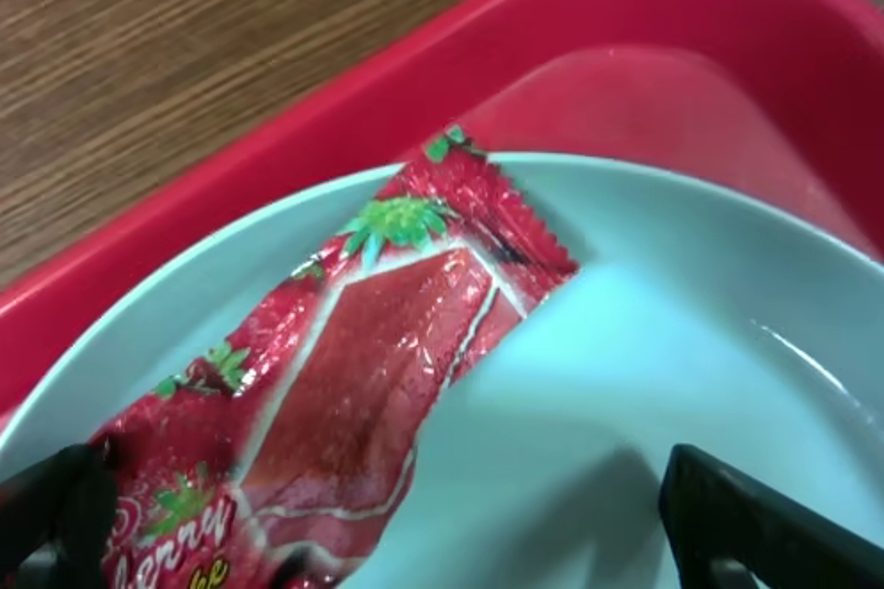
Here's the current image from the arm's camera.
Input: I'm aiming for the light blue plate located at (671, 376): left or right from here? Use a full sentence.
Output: To grasp the light blue plate located at (671, 376), the jaws have to slide right.
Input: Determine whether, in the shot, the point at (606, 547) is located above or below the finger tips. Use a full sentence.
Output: The point at (606, 547) appears below the finger tips in the shot.
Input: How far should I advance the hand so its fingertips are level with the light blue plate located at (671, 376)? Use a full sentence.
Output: Moving straight along its axis, the tool tip reaches the level of the light blue plate located at (671, 376) after 10 millimeters.
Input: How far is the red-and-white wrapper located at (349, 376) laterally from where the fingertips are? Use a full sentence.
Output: Measured left/right from the fingertips, the red-and-white wrapper located at (349, 376) sits 5 millimeters left.
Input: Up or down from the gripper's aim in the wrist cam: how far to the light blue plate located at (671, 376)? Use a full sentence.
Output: Viewed through the wrist-mounted camera, the light blue plate located at (671, 376) is displaced vertically from the gripper's boresight by 13 millimeters up.
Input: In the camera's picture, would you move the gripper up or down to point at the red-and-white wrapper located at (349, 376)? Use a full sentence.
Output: Pointing the TCP at the red-and-white wrapper located at (349, 376) means moving it in the image up.
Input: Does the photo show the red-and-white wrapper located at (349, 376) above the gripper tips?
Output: Yes.
